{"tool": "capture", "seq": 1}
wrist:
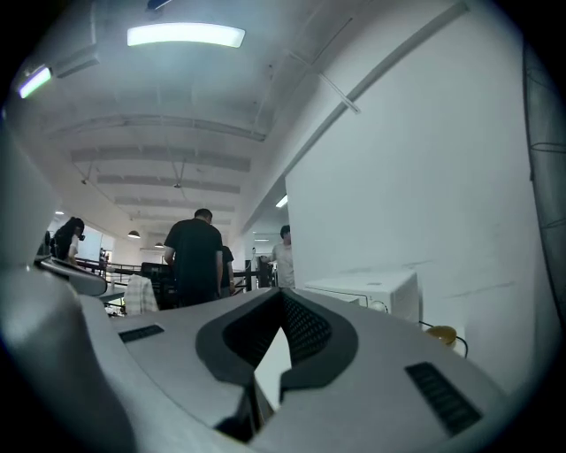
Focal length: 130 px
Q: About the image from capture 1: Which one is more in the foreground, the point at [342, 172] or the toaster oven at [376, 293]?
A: The toaster oven at [376, 293].
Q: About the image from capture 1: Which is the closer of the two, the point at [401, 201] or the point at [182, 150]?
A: The point at [401, 201].
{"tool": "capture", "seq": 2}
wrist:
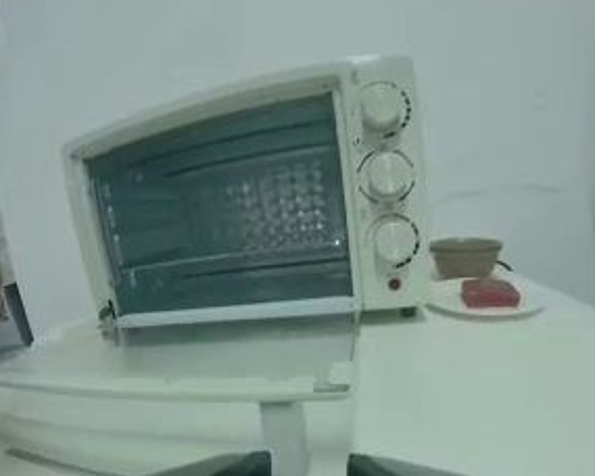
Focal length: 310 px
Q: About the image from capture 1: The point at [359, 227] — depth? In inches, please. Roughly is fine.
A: About 27 in.
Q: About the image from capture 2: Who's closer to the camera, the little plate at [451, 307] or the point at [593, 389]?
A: The point at [593, 389].
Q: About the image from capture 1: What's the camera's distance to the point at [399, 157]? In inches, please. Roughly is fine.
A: About 19 in.
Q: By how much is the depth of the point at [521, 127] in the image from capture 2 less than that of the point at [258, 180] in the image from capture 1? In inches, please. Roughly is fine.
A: 70 in.
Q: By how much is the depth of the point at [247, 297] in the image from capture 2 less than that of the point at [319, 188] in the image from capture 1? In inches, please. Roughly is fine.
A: 24 in.
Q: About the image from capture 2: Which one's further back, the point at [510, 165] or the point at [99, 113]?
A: The point at [99, 113].
